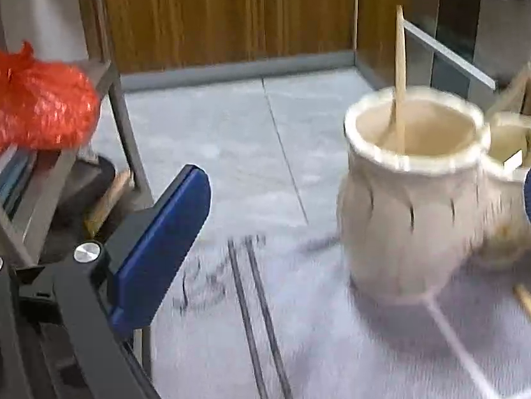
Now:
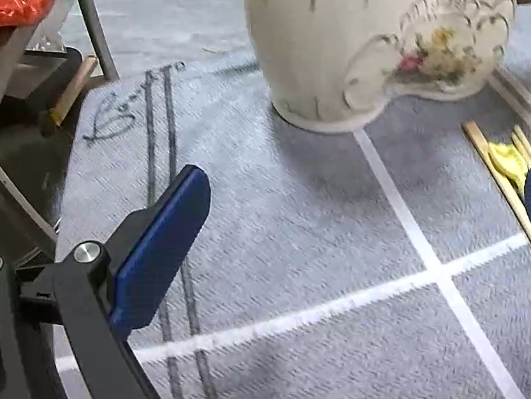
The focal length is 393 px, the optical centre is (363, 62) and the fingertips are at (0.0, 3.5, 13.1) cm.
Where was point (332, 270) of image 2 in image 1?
out of view
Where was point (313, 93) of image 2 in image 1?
[398, 281]
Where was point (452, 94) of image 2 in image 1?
[503, 262]
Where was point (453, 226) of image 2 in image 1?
[510, 371]
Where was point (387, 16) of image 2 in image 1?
[466, 229]
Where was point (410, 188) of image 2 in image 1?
[474, 344]
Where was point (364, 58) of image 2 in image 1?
[443, 257]
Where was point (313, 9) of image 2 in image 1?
[411, 232]
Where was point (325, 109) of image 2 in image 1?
[406, 291]
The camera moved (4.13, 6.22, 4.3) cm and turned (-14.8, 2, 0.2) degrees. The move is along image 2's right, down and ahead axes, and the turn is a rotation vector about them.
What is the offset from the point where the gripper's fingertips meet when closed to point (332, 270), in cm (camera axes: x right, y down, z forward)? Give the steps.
In image 1: out of view, so can't triangulate
Estimated depth ≈ 16.3 cm
Right of the camera ≈ -1.4 cm
Down from the camera ≈ 9.6 cm
From the fingertips = (right, down, depth) - fingertips = (-1.4, 9.6, 16.3) - (0.0, 3.5, 13.1) = (-1.4, 6.1, 3.2) cm
Between the fingers? no
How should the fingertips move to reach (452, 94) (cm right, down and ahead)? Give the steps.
In image 1: (503, 262)
Lens distortion: too large to triangulate
Estimated depth ≈ 25.5 cm
Right of the camera ≈ 5.9 cm
Down from the camera ≈ 2.2 cm
From the fingertips = (right, down, depth) - fingertips = (5.9, 2.2, 25.5) - (0.0, 3.5, 13.1) = (5.9, -1.3, 12.4) cm
Between the fingers? no
